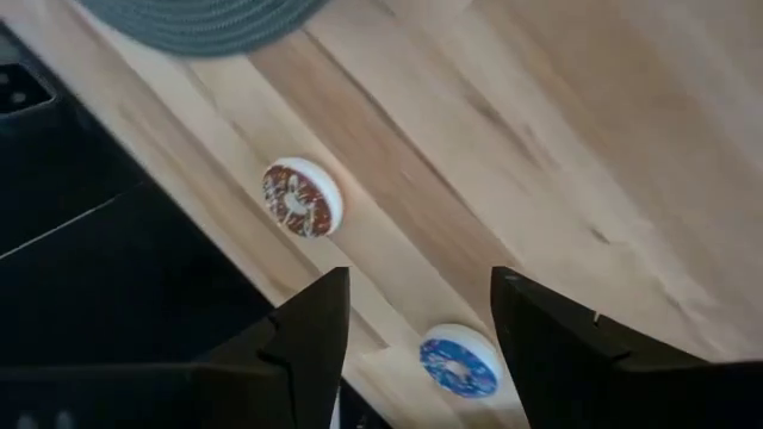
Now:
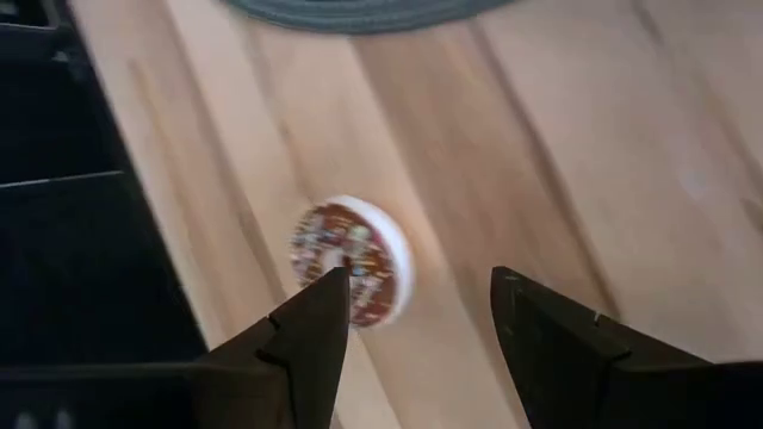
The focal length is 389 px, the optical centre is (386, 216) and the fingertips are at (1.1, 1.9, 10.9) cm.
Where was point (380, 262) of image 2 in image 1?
[311, 192]
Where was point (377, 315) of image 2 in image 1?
[325, 224]
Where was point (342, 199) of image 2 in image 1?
[280, 161]
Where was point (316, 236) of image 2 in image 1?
[273, 189]
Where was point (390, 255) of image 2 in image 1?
[314, 186]
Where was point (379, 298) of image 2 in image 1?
[320, 213]
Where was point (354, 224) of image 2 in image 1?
[289, 175]
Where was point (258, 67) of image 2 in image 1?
[201, 89]
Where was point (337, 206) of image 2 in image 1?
[277, 167]
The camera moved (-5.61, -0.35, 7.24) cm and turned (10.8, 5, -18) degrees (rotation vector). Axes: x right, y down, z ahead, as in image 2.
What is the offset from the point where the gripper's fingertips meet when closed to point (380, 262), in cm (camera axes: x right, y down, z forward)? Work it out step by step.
Match in image 1: (311, 192)
Lens distortion: small
Without the rotation = (311, 192) rotated by (-10.8, -5, 18) degrees = (275, 237)
Parallax in x = 275 - 380 = -105 px
Pixels from centre = 275 - 386 = -111 px
Depth = (focal length × move right - pixels from centre × move ahead) / parallax = (389 × (-5.61) - (-111) × 7.24) / (-105) = (-2182.29 - (-803.64)) / (-105) = -1378.65 / (-105) = 13.1 cm
Right of the camera = (x - centre x) × depth / focal length = (380 - 386) × 13.1 / 389 = -0.2 cm
Down from the camera = (y - centre y) × depth / focal length = (262 - 216) × 13.1 / 389 = 1.5 cm
From the fingertips = (right, down, depth) - fingertips = (-0.2, 1.5, 13.1) - (1.1, 1.9, 10.9) = (-1.3, -0.4, 2.2) cm
Between the fingers? no
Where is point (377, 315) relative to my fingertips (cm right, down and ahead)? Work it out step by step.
Match in image 1: (325, 224)
Lens distortion: small
Without the rotation = (325, 224) rotated by (-10.8, -5, 18) degrees = (278, 273)
Parallax in x = 278 - 377 = -99 px
Pixels from centre = 278 - 386 = -108 px
Depth = (focal length × move right - pixels from centre × move ahead) / parallax = (389 × (-5.61) - (-108) × 7.24) / (-99) = (-2182.29 - (-781.92)) / (-99) = -1400.37 / (-99) = 14.1 cm
Right of the camera = (x - centre x) × depth / focal length = (377 - 386) × 14.1 / 389 = -0.3 cm
Down from the camera = (y - centre y) × depth / focal length = (315 - 216) × 14.1 / 389 = 3.6 cm
From the fingertips = (right, down, depth) - fingertips = (-0.3, 3.6, 14.1) - (1.1, 1.9, 10.9) = (-1.4, 1.7, 3.2) cm
Between the fingers? no
